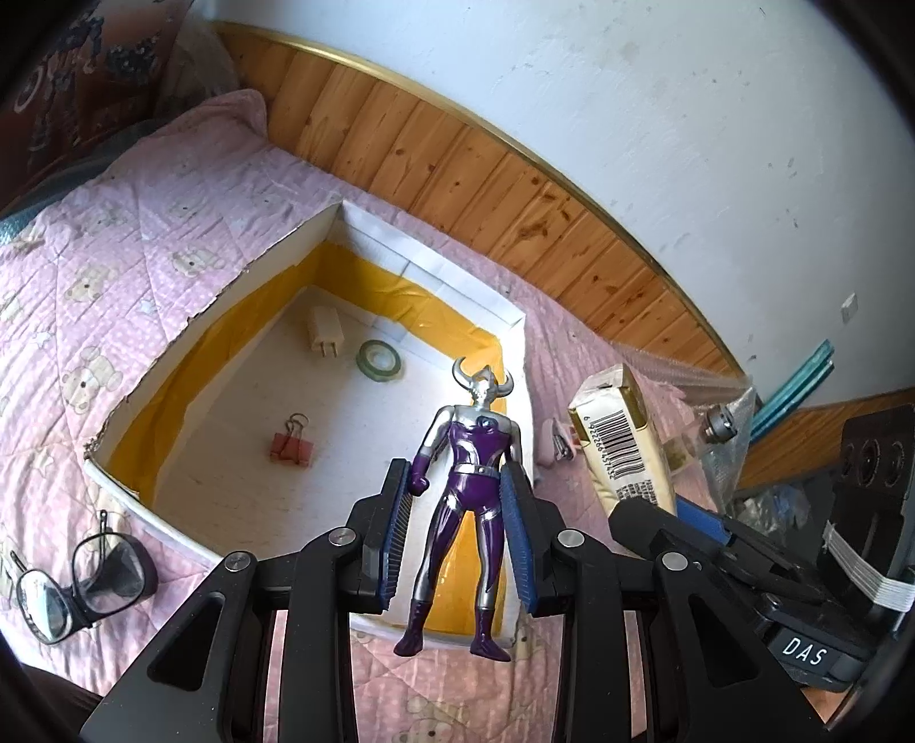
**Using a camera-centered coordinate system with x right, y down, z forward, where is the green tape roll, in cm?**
-7.9, -2.0, 36.1

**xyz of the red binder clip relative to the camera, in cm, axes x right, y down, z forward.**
-12.7, 5.4, 25.3

